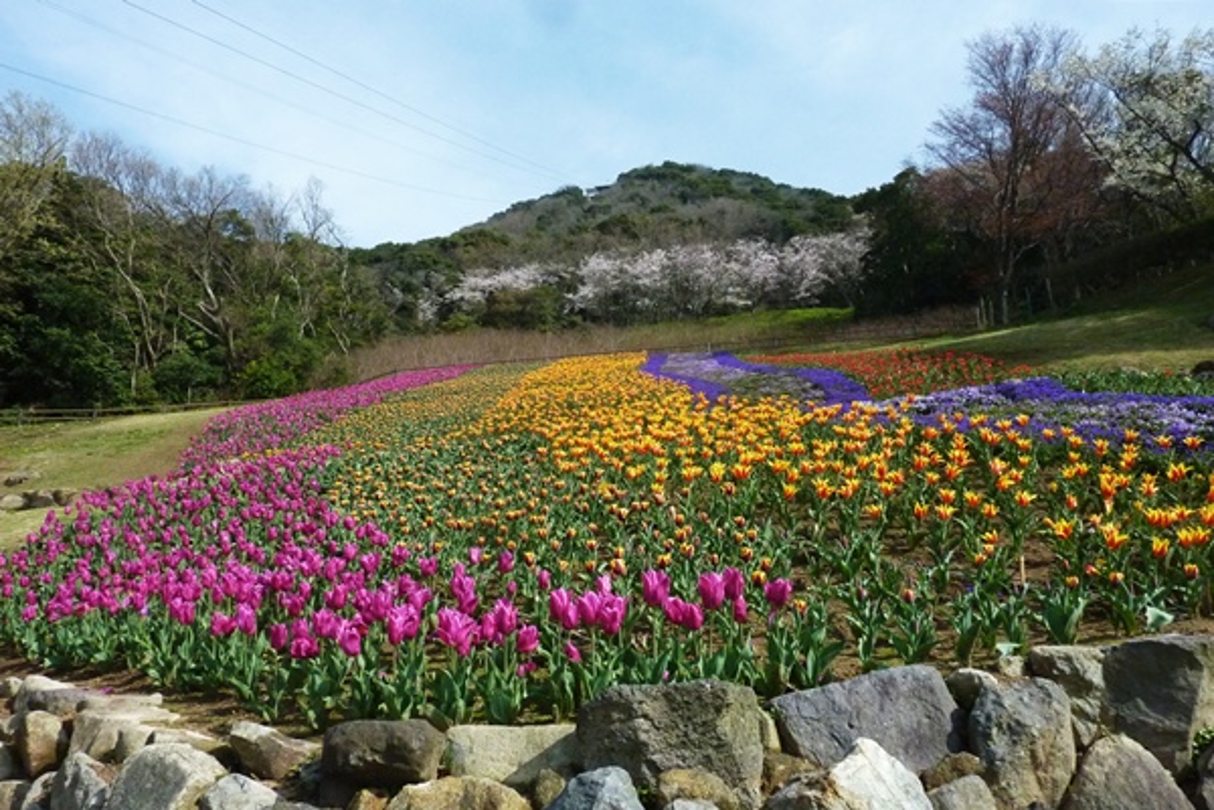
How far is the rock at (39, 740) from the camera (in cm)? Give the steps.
Endpoints: (35, 710), (35, 778)
Physical size ≈ 35.5 cm
Apparent size = 778 − 710 = 68 px
Focal length ≈ 820 px
Depth = focal length × physical size ÷ apparent size = 820 × 35.5 ÷ 68 = 428.1 cm
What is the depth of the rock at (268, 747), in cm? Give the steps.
Endpoints: (229, 729), (314, 758)
Physical size ≈ 38.3 cm
Apparent size = √((314 − 229)² + (758 − 729)²) = 90 px
Depth = focal length × physical size ÷ apparent size = 820 × 38.3 ÷ 90 = 349.0 cm
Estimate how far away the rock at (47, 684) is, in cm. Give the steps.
Endpoints: (12, 710), (73, 684)
Physical size ≈ 40.6 cm
Apparent size = √((73 − 12)² + (710 − 684)²) = 66 px
Depth = focal length × physical size ÷ apparent size = 820 × 40.6 ÷ 66 = 504.4 cm
